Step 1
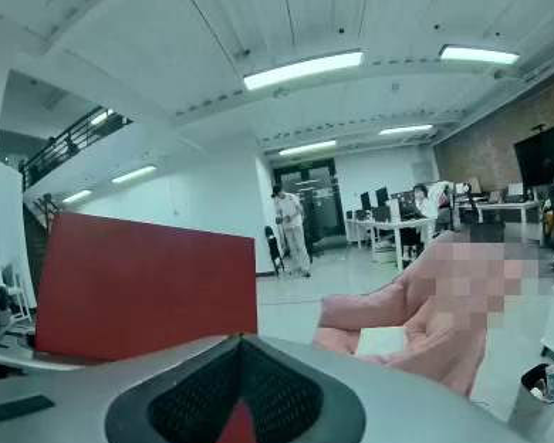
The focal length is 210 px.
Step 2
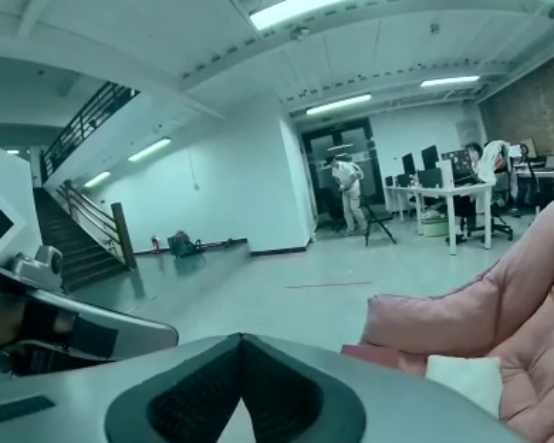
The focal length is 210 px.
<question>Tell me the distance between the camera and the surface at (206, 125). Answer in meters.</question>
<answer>Approximately 3.64 m.</answer>
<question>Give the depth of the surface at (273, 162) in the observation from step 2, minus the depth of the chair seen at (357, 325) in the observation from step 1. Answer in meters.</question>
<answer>2.57 m.</answer>
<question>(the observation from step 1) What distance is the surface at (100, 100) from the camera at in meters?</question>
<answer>Approximately 1.72 m.</answer>
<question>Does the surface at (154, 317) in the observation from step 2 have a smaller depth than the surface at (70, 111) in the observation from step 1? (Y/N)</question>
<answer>Y.</answer>
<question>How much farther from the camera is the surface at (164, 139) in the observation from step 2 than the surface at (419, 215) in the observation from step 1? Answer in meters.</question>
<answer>0.86 m.</answer>
